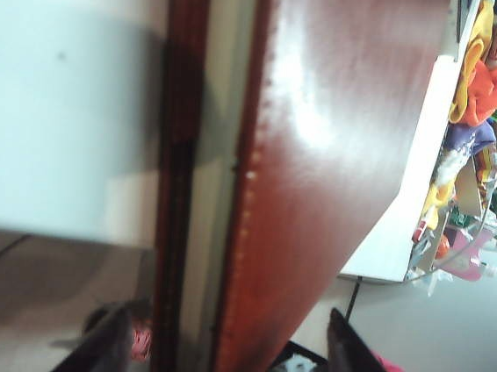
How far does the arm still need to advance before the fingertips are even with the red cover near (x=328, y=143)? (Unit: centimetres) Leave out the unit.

2.7

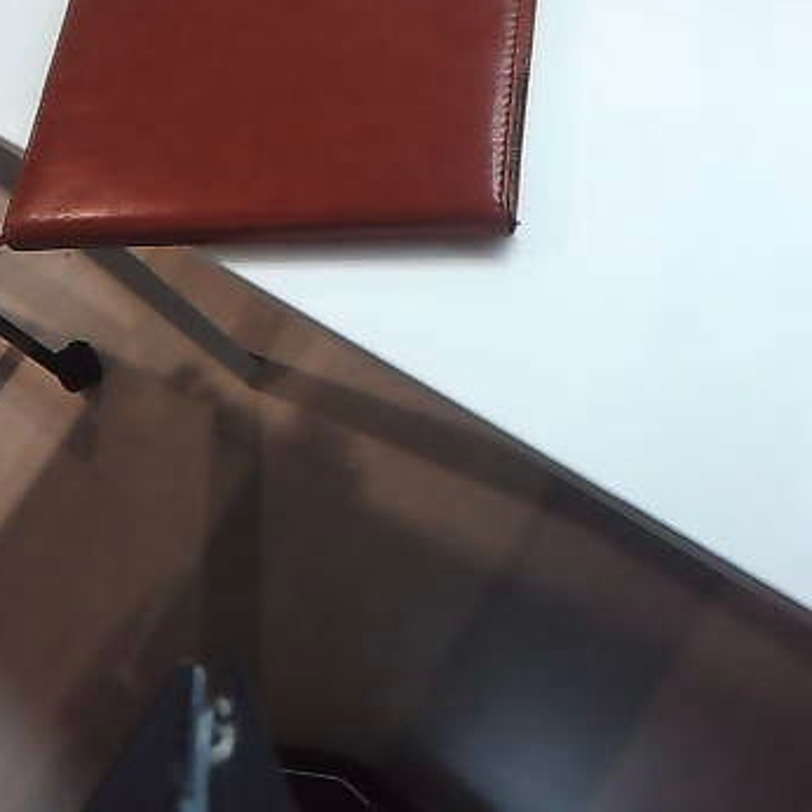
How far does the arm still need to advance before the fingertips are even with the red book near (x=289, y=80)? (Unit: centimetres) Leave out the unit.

34.2

